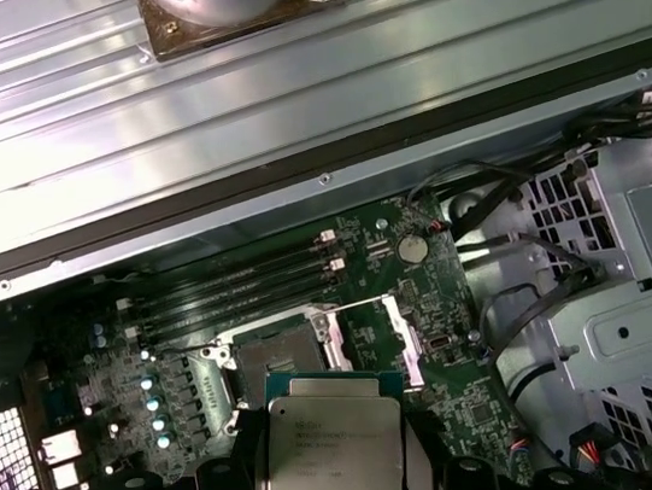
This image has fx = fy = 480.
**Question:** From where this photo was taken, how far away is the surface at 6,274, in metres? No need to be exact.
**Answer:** 0.19 metres

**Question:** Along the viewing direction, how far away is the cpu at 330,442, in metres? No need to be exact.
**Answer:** 0.15 metres

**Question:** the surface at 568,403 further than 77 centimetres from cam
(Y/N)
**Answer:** N

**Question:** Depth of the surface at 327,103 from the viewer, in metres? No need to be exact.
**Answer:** 0.37 metres

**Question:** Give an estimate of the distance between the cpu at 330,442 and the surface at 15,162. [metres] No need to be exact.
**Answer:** 0.36 metres

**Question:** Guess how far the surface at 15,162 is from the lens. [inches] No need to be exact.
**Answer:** 14 inches

